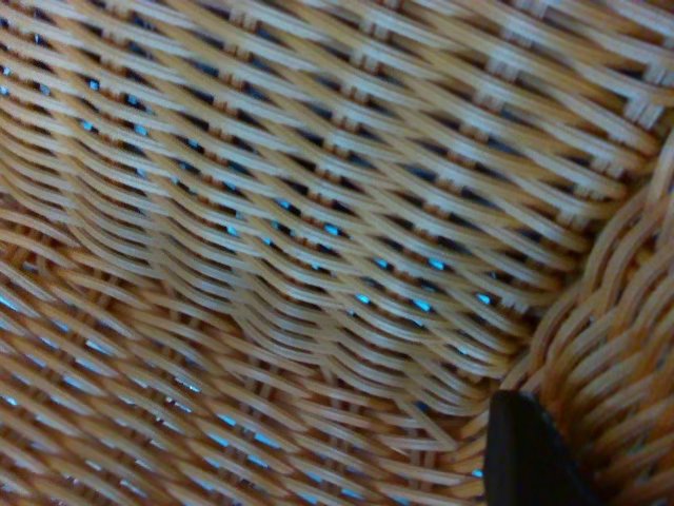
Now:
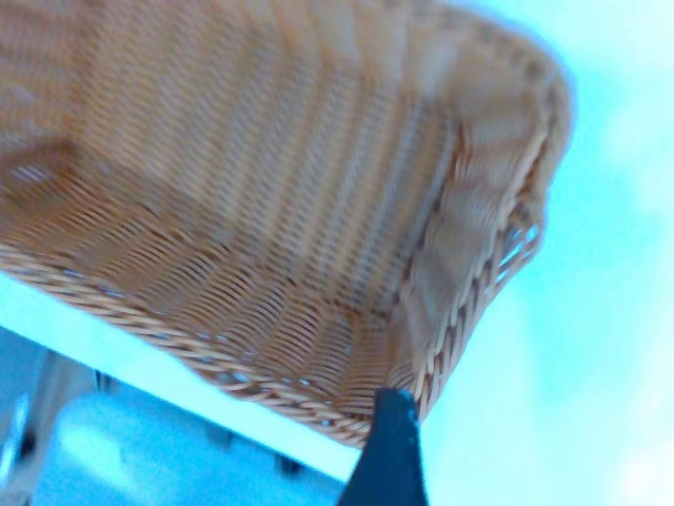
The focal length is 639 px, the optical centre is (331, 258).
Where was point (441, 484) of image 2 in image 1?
out of view
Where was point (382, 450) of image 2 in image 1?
on the gripper
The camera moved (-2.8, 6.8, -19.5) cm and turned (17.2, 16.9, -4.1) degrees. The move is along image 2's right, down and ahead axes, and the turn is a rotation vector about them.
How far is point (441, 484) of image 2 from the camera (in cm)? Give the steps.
Match in image 1: out of view, so can't triangulate
Depth by eye ≈ 47.0 cm
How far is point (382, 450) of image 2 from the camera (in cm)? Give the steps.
Match in image 1: it moves with the camera, so can't triangulate
Depth by eye ≈ 10.0 cm
